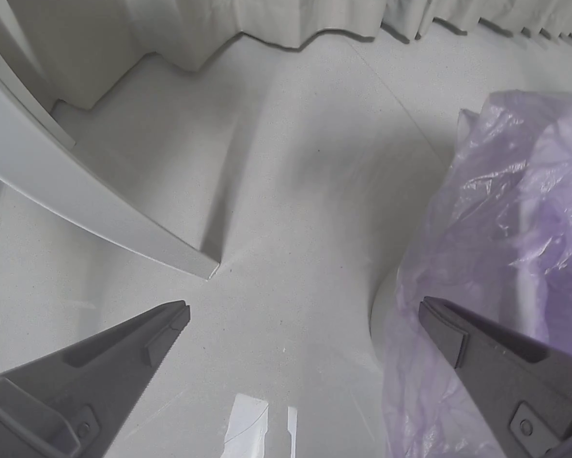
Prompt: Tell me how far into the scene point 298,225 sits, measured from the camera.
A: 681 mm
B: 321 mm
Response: B

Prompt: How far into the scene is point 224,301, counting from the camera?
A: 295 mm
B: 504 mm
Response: A

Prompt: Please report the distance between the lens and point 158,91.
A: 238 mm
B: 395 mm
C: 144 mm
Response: B

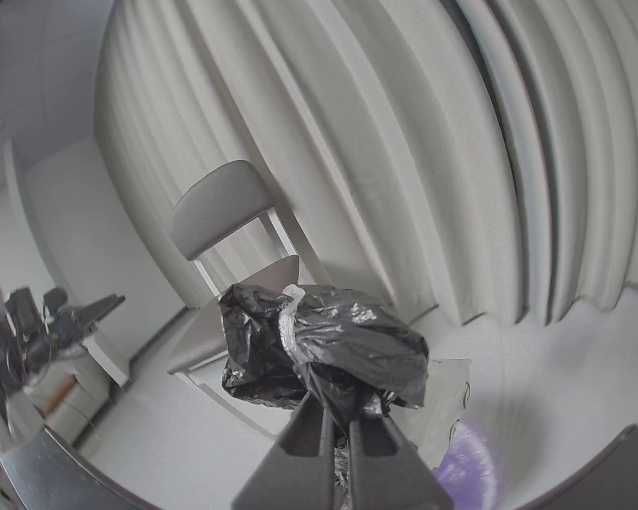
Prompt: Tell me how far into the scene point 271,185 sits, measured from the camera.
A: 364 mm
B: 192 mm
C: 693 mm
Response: C

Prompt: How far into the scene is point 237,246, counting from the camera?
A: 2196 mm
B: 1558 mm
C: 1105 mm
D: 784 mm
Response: C

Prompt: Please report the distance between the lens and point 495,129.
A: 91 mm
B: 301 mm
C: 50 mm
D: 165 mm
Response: B

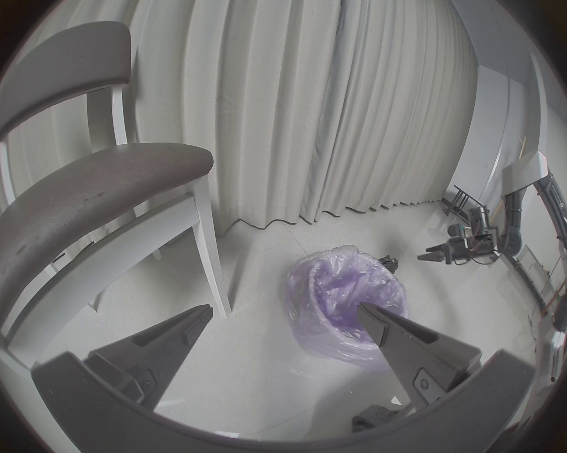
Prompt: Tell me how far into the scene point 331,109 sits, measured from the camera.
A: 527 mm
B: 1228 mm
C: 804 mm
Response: A

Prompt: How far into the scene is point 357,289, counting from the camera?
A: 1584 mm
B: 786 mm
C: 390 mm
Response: C

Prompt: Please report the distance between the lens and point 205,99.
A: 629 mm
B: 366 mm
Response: B

